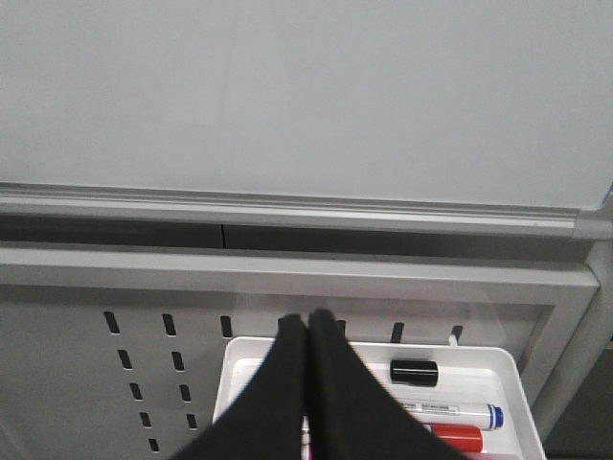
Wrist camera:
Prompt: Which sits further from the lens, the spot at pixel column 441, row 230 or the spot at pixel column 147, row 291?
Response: The spot at pixel column 147, row 291

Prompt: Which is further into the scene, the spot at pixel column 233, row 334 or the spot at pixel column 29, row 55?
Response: The spot at pixel column 233, row 334

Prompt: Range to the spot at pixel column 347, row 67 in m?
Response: About 0.212 m

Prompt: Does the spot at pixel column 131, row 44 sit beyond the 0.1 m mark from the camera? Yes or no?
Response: Yes

